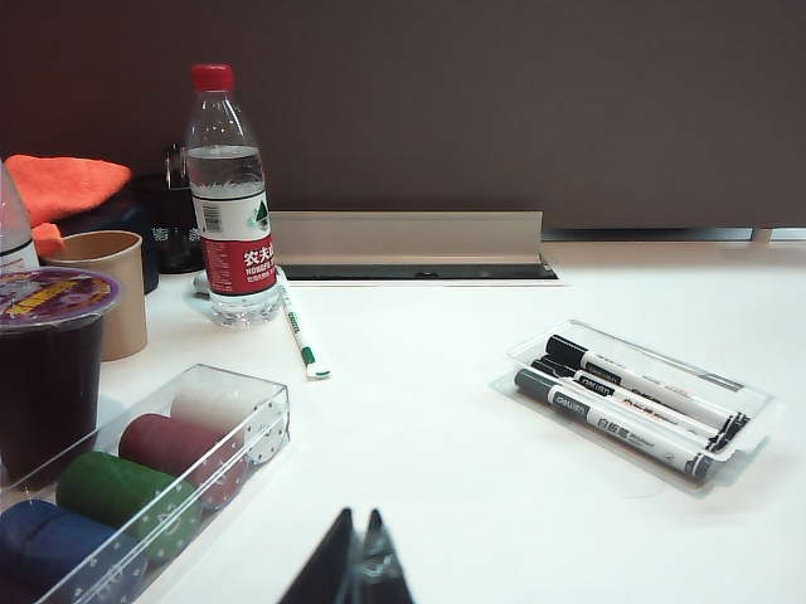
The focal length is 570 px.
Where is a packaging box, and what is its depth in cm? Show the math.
Pixel: (753, 404)
Edges: (521, 346), (756, 450)
Apparent size = sqrt((756 - 521)^2 + (450 - 346)^2) = 257 px
True size ≈ 16.7 cm
Depth = focal length * true size / apparent size = 570 * 16.7 / 257 = 37.0 cm
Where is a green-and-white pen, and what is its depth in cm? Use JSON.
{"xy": [300, 337], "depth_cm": 50.7}
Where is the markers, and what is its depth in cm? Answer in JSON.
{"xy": [630, 404], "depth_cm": 39.7}
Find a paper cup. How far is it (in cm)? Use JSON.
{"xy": [111, 287], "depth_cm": 33.8}
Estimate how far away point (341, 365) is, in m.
0.473
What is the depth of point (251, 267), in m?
0.512
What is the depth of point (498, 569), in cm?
29.0
